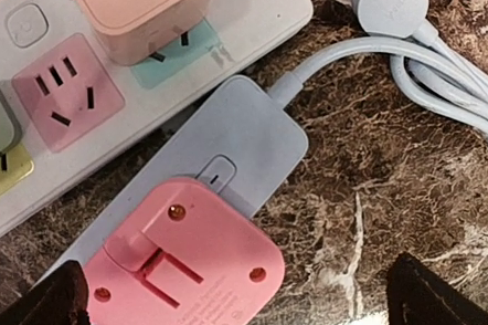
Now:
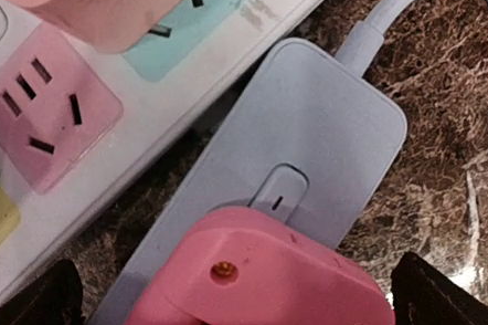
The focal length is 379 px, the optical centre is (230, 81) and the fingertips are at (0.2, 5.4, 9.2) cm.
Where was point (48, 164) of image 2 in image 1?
[63, 132]
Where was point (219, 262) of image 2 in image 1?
[175, 205]
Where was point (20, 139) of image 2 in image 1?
[45, 112]
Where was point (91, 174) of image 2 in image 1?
[93, 143]
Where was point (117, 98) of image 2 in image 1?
[121, 95]
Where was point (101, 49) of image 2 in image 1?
[117, 61]
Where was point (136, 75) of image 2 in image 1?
[136, 82]
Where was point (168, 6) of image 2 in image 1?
[166, 41]
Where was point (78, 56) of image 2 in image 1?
[99, 62]
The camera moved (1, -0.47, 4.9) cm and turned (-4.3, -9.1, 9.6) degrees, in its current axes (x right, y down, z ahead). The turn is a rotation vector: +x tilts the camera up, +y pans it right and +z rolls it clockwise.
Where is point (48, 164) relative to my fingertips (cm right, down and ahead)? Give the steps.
Same point in image 1: (63, 132)
Lens distortion: large, but it mostly cancels out here
With the camera's turn undone = (63, 132) rotated by (4.3, 9.1, -9.6) degrees = (139, 122)
Parallax in x = 139 - 48 = 91 px
Pixels from centre = 139 - 230 = -91 px
Depth = (focal length × move right - pixels from centre × move ahead) / parallax = (379 × 1 - (-91) × 4.9) / 91 = (379 - (-445.9)) / 91 = 824.9 / 91 = 9.1 cm
Right of the camera ≈ -4.8 cm
Down from the camera ≈ 2.2 cm
Offset = (right, down, depth) - fingertips = (-4.8, 2.2, 9.1) - (0.2, 5.4, 9.2) = (-5.0, -3.2, -0.1) cm
Between the fingers? no
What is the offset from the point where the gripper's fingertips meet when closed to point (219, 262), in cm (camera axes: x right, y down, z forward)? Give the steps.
Same point in image 1: (175, 205)
Lens distortion: too large to triangulate
Depth by eye ≈ 7.3 cm
Right of the camera ≈ -0.2 cm
Down from the camera ≈ 3.8 cm
Offset = (right, down, depth) - fingertips = (-0.2, 3.8, 7.3) - (0.2, 5.4, 9.2) = (-0.4, -1.6, -1.9) cm
Between the fingers? no
